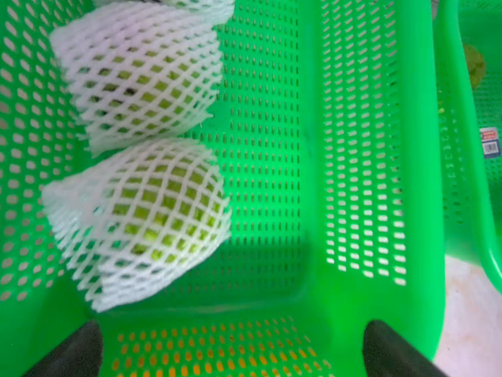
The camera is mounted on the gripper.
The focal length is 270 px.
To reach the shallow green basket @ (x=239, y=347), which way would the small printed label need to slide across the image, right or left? left
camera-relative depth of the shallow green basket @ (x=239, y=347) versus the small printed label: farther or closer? closer
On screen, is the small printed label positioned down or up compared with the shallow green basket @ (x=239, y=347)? up
